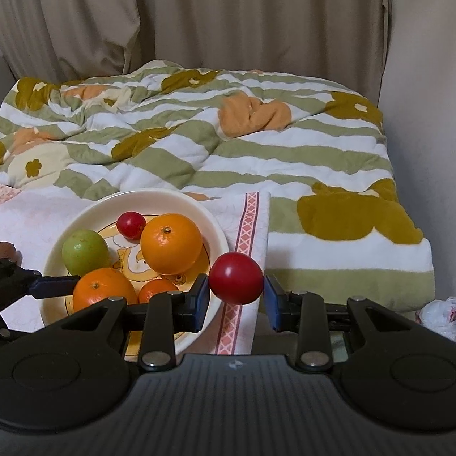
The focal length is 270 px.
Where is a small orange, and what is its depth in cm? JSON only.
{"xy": [171, 241], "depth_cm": 22.9}
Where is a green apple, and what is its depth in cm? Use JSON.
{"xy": [85, 251], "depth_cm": 22.8}
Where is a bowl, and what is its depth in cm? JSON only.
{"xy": [149, 202], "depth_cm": 29.6}
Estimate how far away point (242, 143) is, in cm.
72.0
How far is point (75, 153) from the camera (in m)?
0.707
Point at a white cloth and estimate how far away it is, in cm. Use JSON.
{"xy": [30, 220], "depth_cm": 32.1}
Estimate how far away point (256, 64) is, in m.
1.143
